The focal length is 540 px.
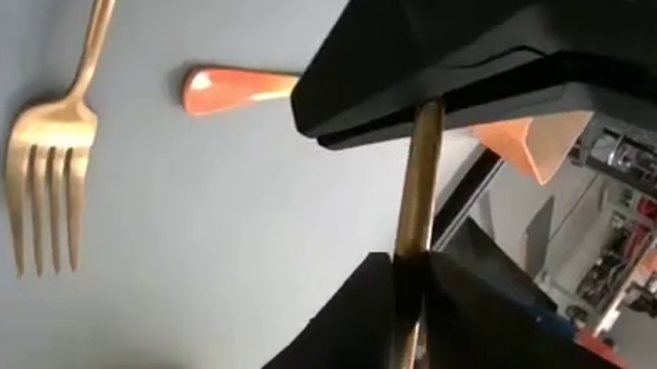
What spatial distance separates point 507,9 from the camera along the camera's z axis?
7.7 centimetres

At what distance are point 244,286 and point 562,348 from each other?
0.268 metres

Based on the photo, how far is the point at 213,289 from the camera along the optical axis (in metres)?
0.299

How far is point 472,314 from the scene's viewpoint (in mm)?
77

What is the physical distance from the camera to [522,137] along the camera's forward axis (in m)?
0.348

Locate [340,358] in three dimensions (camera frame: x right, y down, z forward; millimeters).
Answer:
(2, 21, 64)

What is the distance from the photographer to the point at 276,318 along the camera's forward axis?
362 millimetres

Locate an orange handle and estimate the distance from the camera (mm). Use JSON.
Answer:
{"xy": [236, 89], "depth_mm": 239}

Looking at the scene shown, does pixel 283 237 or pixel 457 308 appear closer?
pixel 457 308

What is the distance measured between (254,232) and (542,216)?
412.6 centimetres

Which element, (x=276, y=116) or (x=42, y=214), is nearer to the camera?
(x=42, y=214)

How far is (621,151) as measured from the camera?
3551 millimetres

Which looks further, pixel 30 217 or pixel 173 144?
pixel 173 144

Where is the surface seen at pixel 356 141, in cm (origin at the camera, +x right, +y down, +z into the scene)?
(0.6, -0.9, 11.5)

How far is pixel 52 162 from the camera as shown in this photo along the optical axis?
0.194m

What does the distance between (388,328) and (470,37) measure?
4.5 centimetres

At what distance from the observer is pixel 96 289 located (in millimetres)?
241
